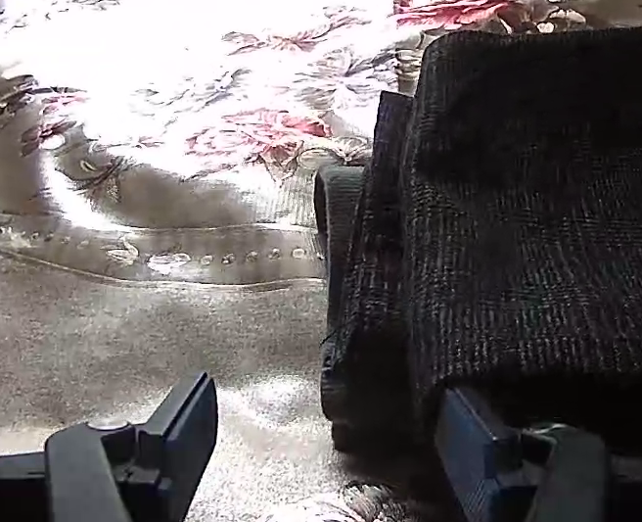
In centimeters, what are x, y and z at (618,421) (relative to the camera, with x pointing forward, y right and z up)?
(15.8, 6.9, -3.8)

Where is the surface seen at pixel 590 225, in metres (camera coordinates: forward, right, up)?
(0.221, 0.085, 0.011)

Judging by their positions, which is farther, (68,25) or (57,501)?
(68,25)

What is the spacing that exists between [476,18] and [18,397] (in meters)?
0.37

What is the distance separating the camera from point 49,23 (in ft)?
1.94

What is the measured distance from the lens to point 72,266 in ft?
1.04

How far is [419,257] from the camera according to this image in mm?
204

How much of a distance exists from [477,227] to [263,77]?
266mm

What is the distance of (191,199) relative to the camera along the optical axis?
33.8 cm

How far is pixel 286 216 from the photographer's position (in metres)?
0.32

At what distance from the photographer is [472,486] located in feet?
0.35

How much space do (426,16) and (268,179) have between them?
216 mm

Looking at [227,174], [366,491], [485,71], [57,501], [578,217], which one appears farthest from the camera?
[227,174]

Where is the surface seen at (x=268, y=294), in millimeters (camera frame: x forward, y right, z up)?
(286, -20, -13)

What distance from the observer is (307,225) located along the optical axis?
12.28 inches

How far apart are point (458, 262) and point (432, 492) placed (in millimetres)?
64

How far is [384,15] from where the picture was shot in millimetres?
497

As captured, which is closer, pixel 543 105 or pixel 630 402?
pixel 630 402

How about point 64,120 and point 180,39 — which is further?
point 180,39

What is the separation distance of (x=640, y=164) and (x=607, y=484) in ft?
0.61

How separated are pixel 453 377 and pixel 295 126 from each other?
0.804 feet

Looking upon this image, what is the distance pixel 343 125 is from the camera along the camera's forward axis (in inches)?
14.99

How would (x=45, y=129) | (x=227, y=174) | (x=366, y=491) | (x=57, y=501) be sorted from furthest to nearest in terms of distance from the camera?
(x=45, y=129)
(x=227, y=174)
(x=366, y=491)
(x=57, y=501)
